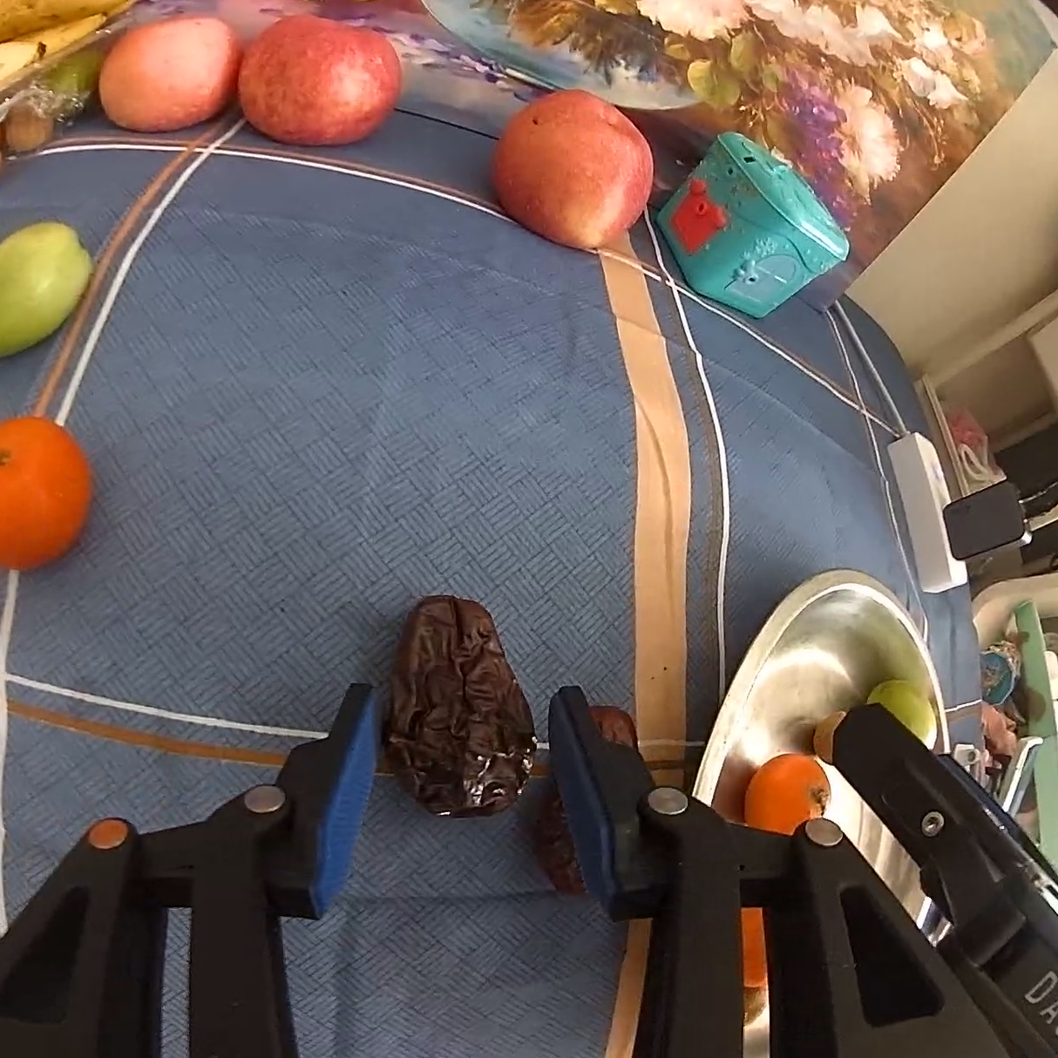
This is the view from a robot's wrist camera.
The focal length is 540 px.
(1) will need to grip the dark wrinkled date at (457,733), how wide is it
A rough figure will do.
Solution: ~3 centimetres.
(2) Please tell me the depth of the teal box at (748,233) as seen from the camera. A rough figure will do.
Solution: ~21 centimetres.
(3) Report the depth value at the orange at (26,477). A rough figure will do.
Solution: ~9 centimetres.
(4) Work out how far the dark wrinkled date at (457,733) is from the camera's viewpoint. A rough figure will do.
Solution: ~12 centimetres.
